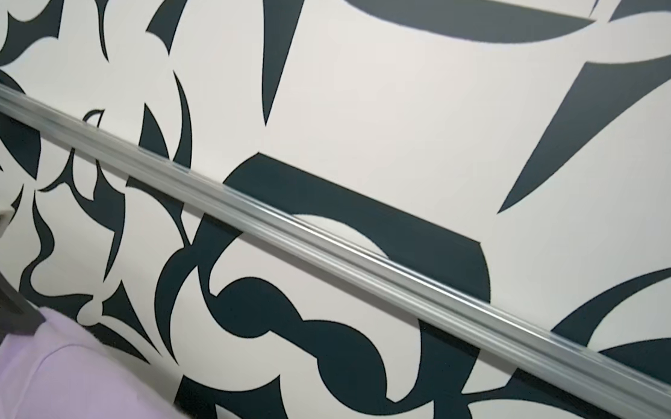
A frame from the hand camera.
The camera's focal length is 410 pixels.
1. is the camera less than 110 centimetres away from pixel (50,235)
yes
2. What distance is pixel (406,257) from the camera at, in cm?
approx. 42.0 centimetres
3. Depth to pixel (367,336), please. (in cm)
approx. 43.4 centimetres
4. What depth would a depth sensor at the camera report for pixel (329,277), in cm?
approx. 44.1 centimetres
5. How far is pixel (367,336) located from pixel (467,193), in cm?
approx. 15.8 centimetres
